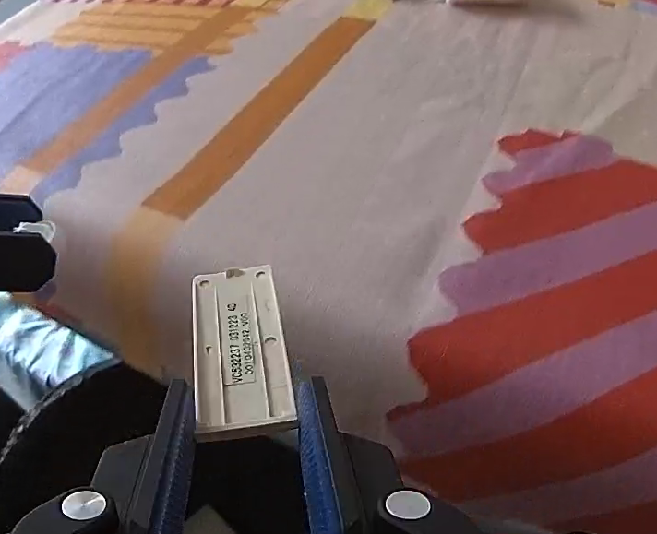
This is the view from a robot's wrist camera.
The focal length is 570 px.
Looking at this photo, would you say the point at 480,297 is nearer to the camera than the point at 217,227? True or false?
True
Which of the point at 164,120 or the point at 588,200 is the shorter distance from the camera?
The point at 588,200.
Ranking the point at 570,136 and the point at 473,53 by distance from the camera, which comes out farther?
the point at 473,53
Check: the point at 513,46 nearer than 0.51 meters to camera? True or false?
True
What's the length of the vector from the point at 588,200 to the point at 513,46? Answer in meters.
Roughly 0.134 meters.
How far is the point at 217,227 located from the point at 164,120? Answer in meters.
Close to 0.091 meters.
